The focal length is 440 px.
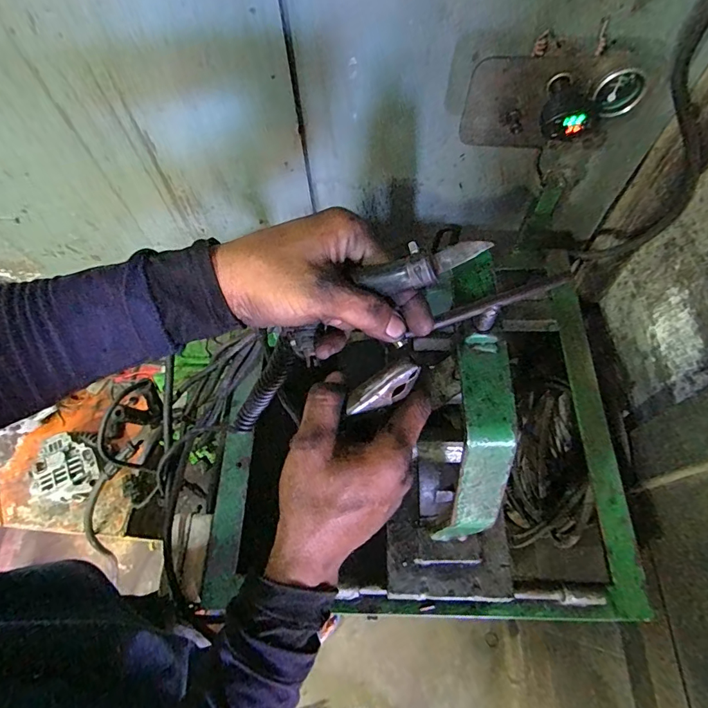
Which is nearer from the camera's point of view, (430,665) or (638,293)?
(638,293)

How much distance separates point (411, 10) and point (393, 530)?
0.578 metres

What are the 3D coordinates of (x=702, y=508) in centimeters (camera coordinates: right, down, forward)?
(44.6, 19.7, 56.3)

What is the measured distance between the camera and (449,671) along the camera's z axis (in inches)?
45.77

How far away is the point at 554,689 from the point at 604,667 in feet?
1.094

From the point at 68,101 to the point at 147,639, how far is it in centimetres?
63.7

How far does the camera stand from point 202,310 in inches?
10.84

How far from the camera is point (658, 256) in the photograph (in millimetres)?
678

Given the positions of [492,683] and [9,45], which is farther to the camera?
[492,683]

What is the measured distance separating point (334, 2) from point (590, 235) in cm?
57.2

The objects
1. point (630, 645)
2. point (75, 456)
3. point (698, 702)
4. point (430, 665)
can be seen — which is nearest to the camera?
point (698, 702)

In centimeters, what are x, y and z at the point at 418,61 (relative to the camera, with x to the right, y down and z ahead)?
(7.7, -34.8, 51.8)

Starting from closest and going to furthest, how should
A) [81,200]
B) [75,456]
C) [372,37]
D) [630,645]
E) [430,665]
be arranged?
[372,37] → [630,645] → [81,200] → [75,456] → [430,665]

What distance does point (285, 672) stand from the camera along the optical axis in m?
0.254

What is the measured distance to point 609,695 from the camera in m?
0.808

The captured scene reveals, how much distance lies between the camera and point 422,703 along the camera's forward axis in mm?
1098

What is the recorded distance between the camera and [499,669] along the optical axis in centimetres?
114.3

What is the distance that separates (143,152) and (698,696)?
105.9 cm

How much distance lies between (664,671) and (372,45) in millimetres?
882

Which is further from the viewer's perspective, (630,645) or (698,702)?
(630,645)

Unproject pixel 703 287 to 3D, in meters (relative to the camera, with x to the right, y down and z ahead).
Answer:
(0.468, -0.089, 0.585)

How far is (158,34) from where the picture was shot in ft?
1.569

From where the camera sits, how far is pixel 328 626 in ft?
3.833
